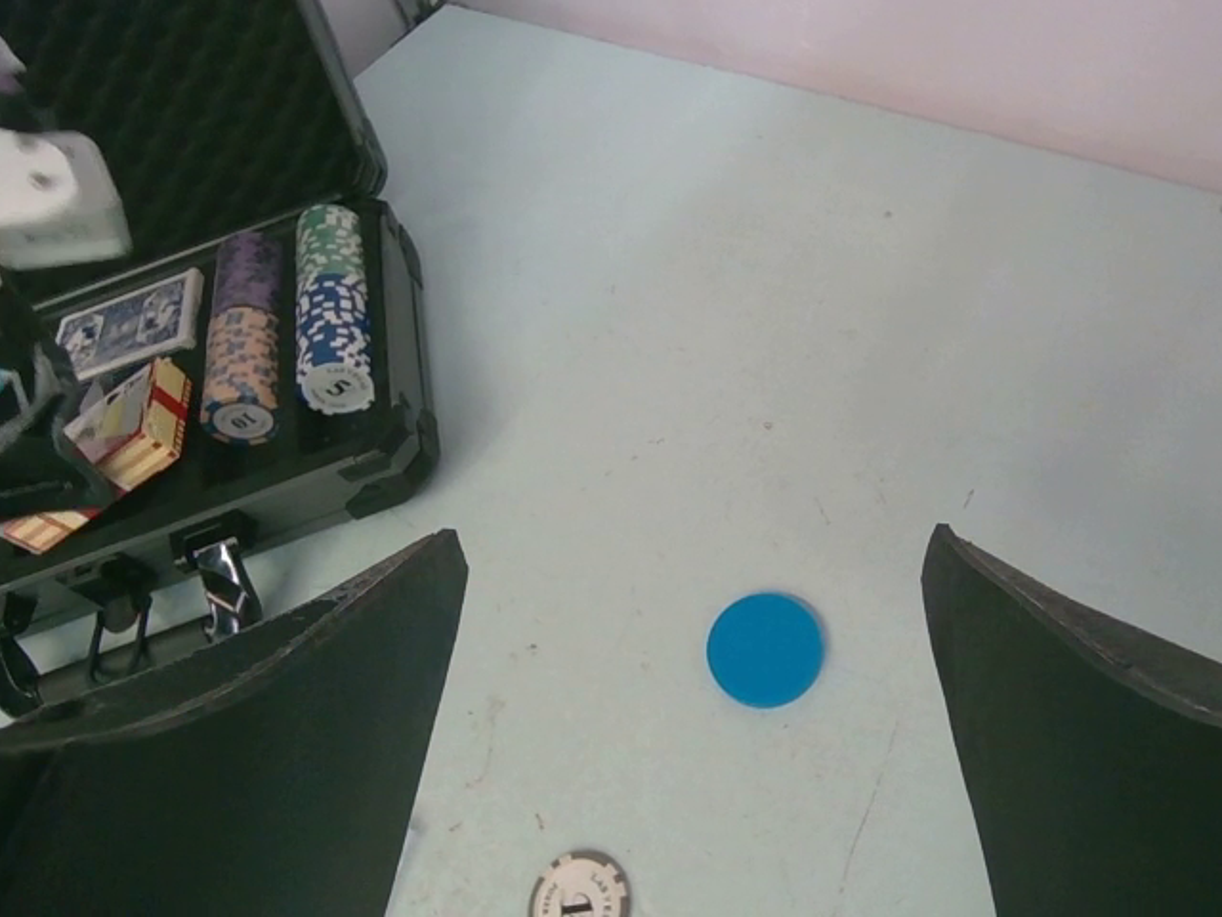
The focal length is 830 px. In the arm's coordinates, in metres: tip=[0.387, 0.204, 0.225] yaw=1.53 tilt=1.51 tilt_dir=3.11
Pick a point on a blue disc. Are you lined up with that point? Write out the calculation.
Blue disc: at (766, 640)
Spot straight below the gripper: (806, 810)
Error right in the picture ≈ -0.012 m
Error up in the picture ≈ 0.070 m
Picture right, in the arm's axes = (cos(yaw), sin(yaw)) = (cos(1.53), sin(1.53)) = (0.041, 0.999)
Picture up, in the arm's axes = (-sin(yaw), cos(yaw)) = (-0.999, 0.041)
Move = error right × picture right + error up × picture up = -0.012 × (0.041, 0.999) + 0.070 × (-0.999, 0.041) = (-0.070, -0.009) m
Target = tip + move = (0.387, 0.204) + (-0.070, -0.009) = (0.317, 0.195) m
Length of the move = √((-0.070)² + (-0.009)²) = 0.071 m
Lined up (within 0.02 m)? 0.071 ≥ 0.02, so no
